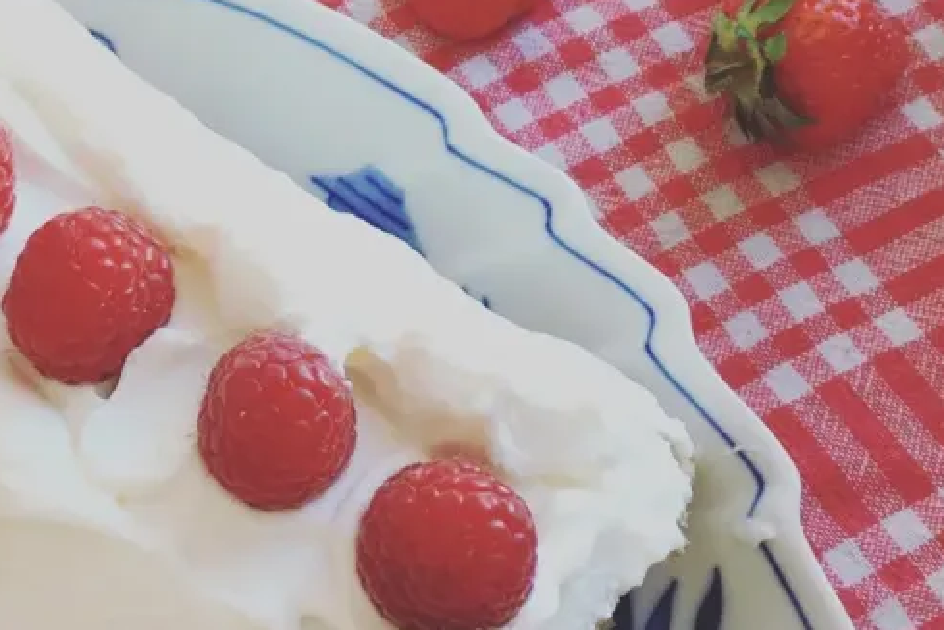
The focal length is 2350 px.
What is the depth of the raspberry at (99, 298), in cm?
32.4
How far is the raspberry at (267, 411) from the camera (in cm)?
31.3
